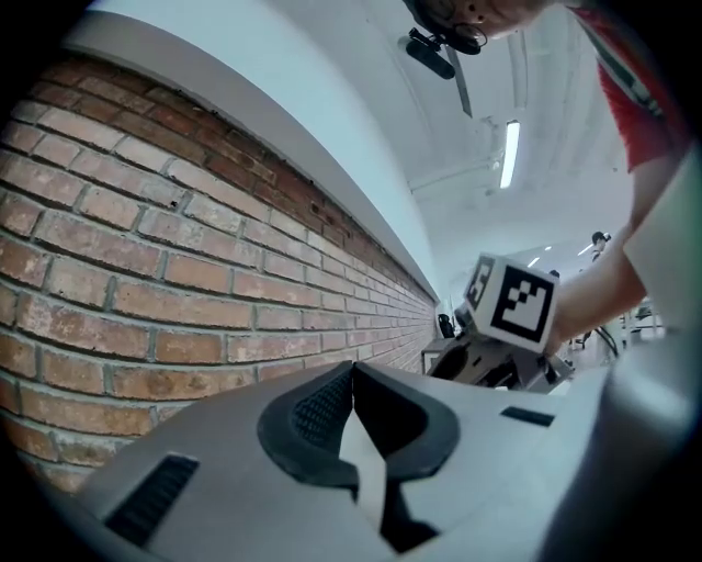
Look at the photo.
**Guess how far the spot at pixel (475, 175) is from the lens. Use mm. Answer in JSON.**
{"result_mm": 1783}

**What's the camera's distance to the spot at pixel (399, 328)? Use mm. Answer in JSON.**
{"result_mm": 1017}

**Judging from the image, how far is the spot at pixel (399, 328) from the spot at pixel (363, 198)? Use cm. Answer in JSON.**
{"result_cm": 80.8}

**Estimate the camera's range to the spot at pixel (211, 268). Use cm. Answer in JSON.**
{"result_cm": 23.8}

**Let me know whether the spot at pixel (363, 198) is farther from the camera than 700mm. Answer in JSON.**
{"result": false}

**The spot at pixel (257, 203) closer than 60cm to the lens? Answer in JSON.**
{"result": true}

